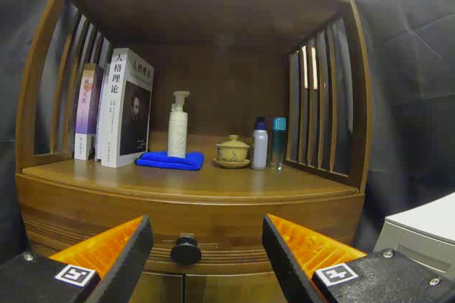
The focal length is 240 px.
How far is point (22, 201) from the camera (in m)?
0.260
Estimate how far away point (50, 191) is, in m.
0.267
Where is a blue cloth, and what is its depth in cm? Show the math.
Pixel: (153, 158)
Edges: (136, 159), (203, 161)
Apparent size = sqrt((203 - 136)^2 + (161 - 159)^2) = 67 px
Real size: about 14.4 cm
Depth = focal length * real size / apparent size = 240 * 14.4 / 67 = 51.6 cm
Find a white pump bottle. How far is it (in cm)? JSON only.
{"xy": [176, 117], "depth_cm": 54.0}
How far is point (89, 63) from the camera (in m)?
0.470
